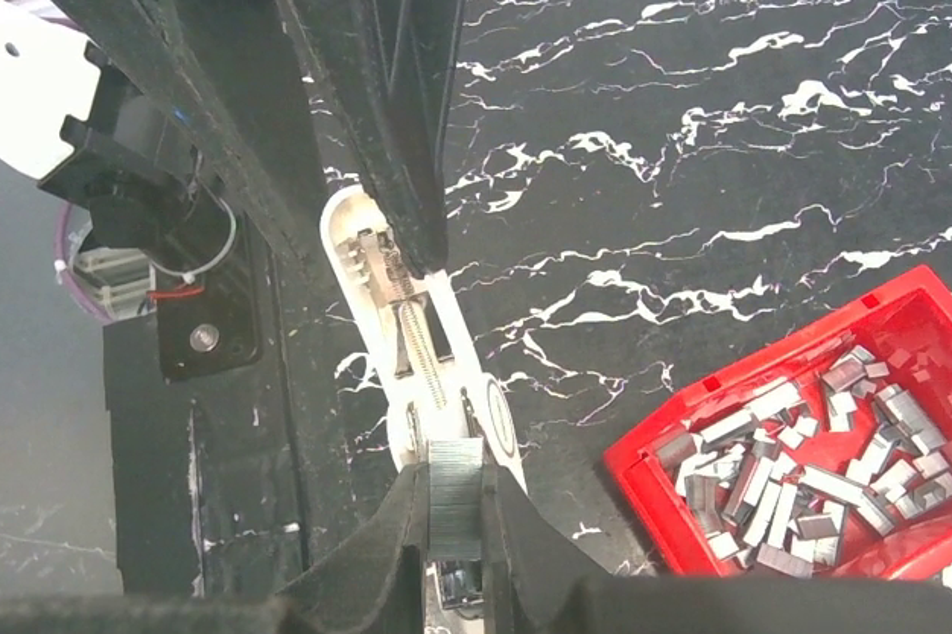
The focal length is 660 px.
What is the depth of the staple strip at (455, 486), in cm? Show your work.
True size ≈ 2.6 cm
Opposite edges: (455, 440), (455, 561)
Size in pixels = 561 − 440 = 121 px
Depth = focal length × true size ÷ size in pixels = 660 × 2.6 ÷ 121 = 14.2 cm
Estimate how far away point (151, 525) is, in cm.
41.3
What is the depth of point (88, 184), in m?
0.350
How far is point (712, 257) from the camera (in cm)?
42.1
